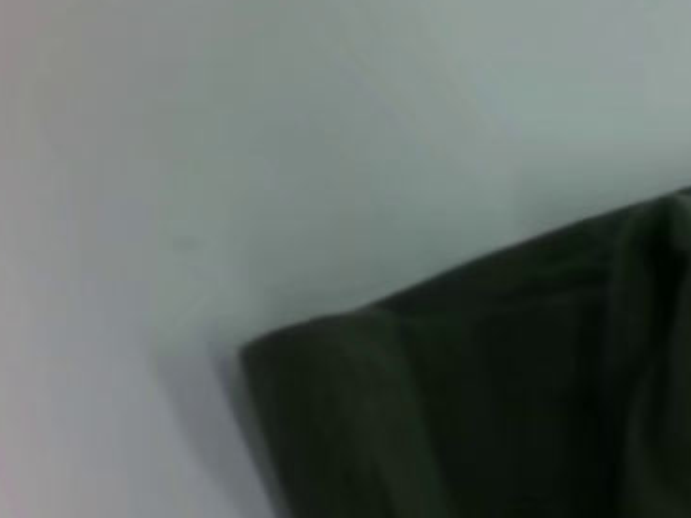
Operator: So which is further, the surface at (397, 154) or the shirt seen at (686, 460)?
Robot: surface at (397, 154)
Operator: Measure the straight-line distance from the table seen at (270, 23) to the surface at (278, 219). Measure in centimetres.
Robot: 4.9
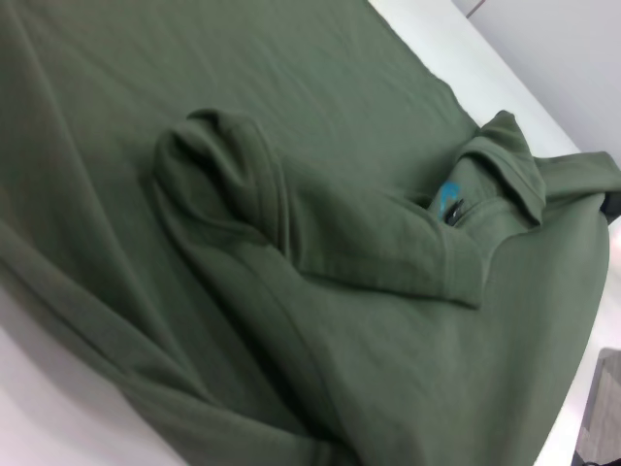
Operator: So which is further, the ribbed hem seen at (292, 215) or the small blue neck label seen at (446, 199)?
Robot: small blue neck label
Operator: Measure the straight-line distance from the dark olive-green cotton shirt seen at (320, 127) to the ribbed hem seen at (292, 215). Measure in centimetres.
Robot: 11.5
